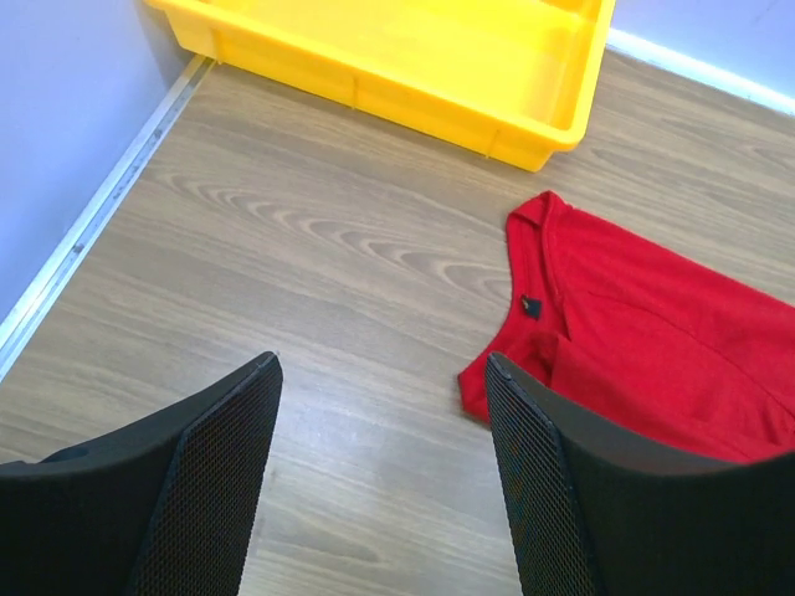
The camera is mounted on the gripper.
Q1. Judging by the picture, is the yellow tray at <492, 77> right of the gripper or left of it?
A1. Right

Q2. Hey, the gripper's getting a bit close to the red cloth at <661, 344> — which way should it scoot sideways to line up?
A2. Right

Q3. Against the yellow tray at <492, 77>, is the red cloth at <661, 344> down or up in the picture?
A3. Down

